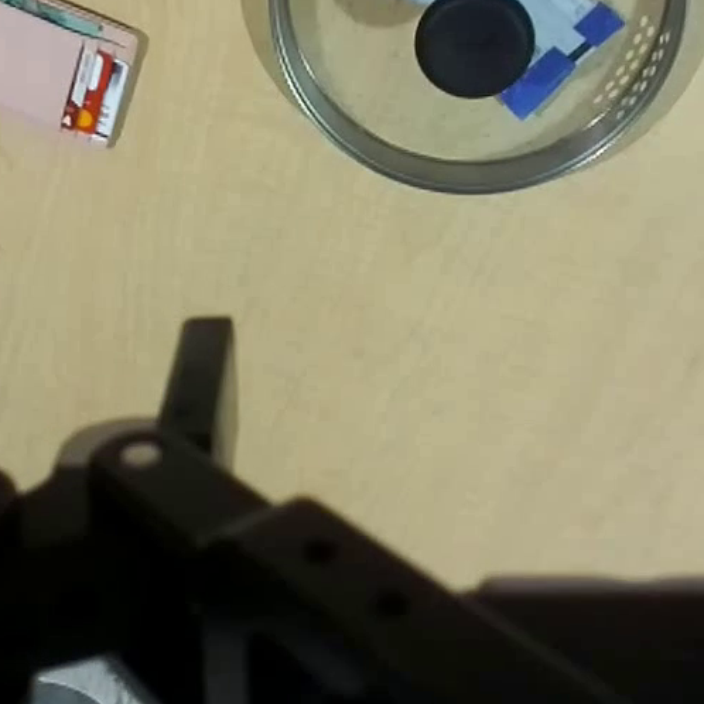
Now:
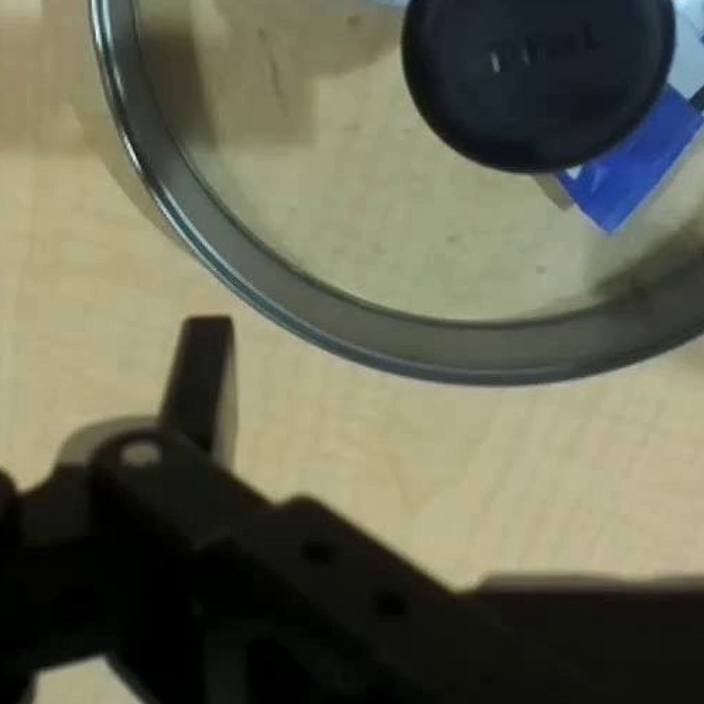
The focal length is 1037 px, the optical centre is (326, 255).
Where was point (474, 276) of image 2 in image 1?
[452, 136]
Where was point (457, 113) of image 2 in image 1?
[436, 72]
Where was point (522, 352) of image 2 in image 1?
[473, 178]
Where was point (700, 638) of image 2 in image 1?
on the gripper
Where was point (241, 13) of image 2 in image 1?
out of view
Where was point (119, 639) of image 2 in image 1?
on the gripper
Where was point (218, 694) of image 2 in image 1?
on the gripper
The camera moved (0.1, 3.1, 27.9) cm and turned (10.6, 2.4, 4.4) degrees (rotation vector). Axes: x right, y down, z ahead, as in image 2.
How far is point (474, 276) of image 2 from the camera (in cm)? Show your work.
Same point in image 1: (452, 136)
Lens distortion: small
With the camera's turn undone = (452, 136) rotated by (-10.6, -2.4, -4.4) degrees = (405, 321)
Parallax in x = 405 - 474 = -69 px
Pixels from centre = 405 - 326 = 79 px
Depth = (focal length × move right - pixels from centre × move ahead) / parallax = (1037 × 0.1 - 79 × 27.9) / (-69) = (103.7 - 2204.1) / (-69) = -2100.4 / (-69) = 30.4 cm
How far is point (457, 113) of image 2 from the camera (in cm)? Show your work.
Same point in image 1: (436, 72)
Lens distortion: small
With the camera's turn undone = (436, 72) rotated by (-10.6, -2.4, -4.4) degrees = (384, 260)
Parallax in y = 260 - 113 = 147 px
Pixels from centre = 260 - 255 = 5 px
Depth = (focal length × move down - pixels from centre × move ahead) / parallax = (1037 × 3.1 - 5 × 27.9) / 147 = (3214.7 - 139.5) / 147 = 3075.2 / 147 = 20.9 cm
